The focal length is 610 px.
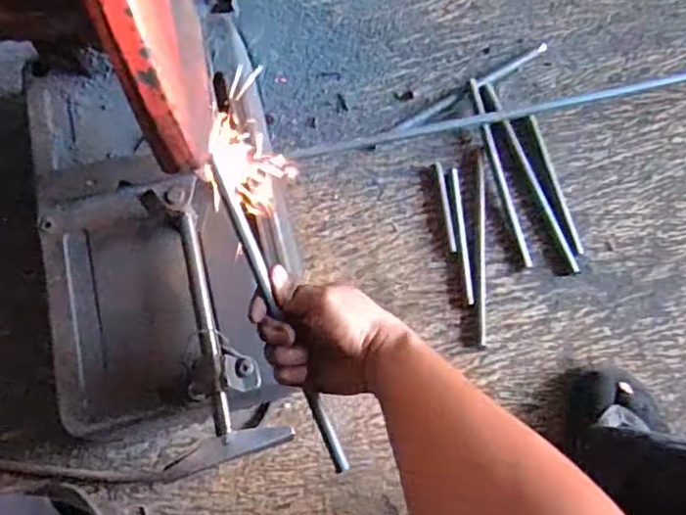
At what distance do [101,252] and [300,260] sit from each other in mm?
216

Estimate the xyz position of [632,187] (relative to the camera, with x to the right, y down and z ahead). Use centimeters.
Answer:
(34.7, -8.4, 72.8)

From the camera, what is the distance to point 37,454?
0.652 m

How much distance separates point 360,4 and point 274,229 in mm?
362

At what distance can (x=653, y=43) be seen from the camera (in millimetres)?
782

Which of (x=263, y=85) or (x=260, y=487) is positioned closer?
(x=260, y=487)

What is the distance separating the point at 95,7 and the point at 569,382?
1.894ft

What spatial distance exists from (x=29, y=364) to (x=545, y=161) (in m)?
0.641

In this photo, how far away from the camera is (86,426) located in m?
0.601

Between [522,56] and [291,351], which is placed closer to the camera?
[291,351]

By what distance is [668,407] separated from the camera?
65.5cm

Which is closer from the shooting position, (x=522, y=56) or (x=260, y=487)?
(x=260, y=487)

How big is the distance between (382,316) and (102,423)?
323 millimetres

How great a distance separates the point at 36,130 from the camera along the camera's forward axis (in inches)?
27.09

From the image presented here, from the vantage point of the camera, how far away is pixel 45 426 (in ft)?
2.165

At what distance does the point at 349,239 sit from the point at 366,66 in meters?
0.234

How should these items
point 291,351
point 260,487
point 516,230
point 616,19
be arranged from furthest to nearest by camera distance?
point 616,19 → point 516,230 → point 260,487 → point 291,351

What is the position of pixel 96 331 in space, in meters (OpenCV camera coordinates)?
(-0.250, 0.075, 0.623)

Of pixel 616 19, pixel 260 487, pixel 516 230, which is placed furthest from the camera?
pixel 616 19

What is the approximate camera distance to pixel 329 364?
48.5 centimetres

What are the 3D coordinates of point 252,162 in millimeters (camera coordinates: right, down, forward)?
(-94, -100, 642)

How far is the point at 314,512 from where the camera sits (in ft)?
2.073

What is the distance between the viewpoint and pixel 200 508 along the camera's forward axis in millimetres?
635
